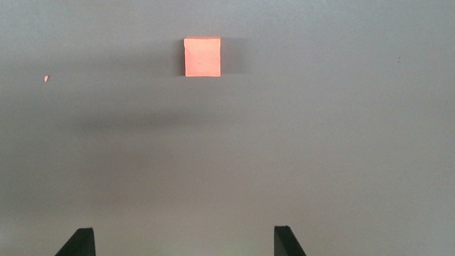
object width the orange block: 5.9 cm.
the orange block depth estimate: 51.9 cm.
